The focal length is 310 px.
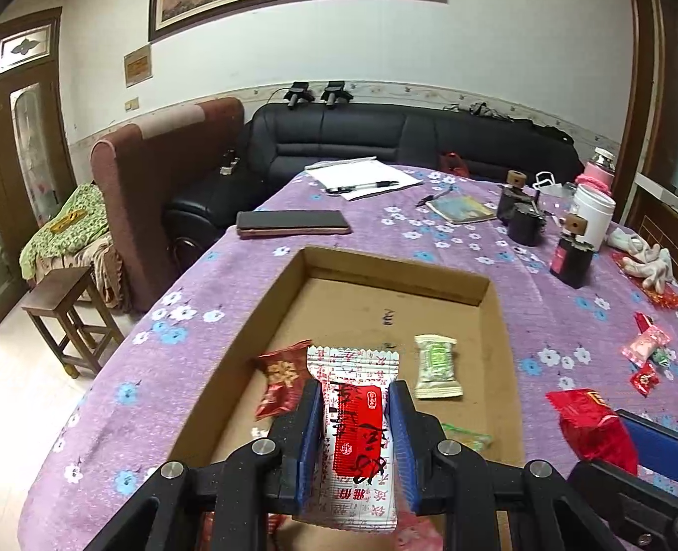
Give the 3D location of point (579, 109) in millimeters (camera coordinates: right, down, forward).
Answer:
(1363, -1029, 1169)

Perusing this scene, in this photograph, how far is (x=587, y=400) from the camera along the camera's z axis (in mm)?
69

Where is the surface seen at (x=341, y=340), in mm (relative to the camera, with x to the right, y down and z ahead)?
(2, 57, 265)

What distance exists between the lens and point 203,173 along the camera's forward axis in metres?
1.40

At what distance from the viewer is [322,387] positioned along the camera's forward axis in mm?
111

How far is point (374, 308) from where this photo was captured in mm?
298

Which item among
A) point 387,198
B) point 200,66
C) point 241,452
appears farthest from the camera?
point 200,66

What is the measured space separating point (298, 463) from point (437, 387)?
170 millimetres

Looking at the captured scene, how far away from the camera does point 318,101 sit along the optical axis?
59.33 inches

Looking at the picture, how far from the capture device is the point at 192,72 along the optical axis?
1537mm

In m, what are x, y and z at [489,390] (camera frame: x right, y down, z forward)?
(0.121, 0.090, 0.210)

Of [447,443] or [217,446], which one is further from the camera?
[217,446]

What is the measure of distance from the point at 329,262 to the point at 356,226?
0.459 feet

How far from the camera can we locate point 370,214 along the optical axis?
19.14 inches

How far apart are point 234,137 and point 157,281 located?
0.90 m

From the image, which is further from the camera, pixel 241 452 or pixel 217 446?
pixel 217 446

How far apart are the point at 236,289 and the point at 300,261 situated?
7.6 cm

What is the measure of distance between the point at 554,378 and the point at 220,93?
210.3 cm

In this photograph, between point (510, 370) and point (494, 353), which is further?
point (494, 353)

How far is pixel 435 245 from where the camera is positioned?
406 mm

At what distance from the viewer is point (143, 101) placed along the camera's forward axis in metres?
1.68

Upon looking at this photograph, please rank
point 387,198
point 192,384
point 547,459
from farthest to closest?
point 387,198 > point 192,384 > point 547,459

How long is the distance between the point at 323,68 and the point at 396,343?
5.613 ft
